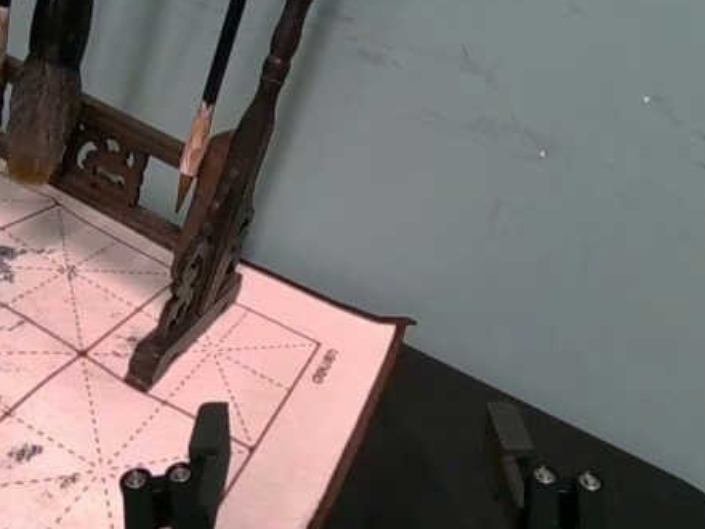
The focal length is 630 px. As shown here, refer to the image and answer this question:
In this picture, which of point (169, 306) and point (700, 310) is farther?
point (700, 310)

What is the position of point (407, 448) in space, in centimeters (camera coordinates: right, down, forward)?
(2.9, 9.7, 34.3)

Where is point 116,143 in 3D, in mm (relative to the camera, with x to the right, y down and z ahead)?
(-127, -65, 331)

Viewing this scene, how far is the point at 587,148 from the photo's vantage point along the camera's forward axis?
0.370 meters

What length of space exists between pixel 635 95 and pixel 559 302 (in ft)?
0.440

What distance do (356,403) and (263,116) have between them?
0.549 ft

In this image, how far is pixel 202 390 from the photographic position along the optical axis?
0.327m

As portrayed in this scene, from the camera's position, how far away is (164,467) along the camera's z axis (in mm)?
279

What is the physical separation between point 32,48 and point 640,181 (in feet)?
1.095

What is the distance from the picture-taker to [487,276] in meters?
0.414

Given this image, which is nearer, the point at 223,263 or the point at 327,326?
the point at 223,263

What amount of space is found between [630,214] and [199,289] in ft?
0.832

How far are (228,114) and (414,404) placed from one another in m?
0.220

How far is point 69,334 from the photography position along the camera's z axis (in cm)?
32.3

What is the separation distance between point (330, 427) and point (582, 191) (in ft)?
0.662

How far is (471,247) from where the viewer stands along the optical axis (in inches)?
16.12

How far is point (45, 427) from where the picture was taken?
275 millimetres

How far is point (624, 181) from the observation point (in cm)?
37.2

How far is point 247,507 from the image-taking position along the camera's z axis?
0.280 m

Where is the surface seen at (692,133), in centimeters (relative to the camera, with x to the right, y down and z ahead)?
(19.0, -7.3, 35.4)
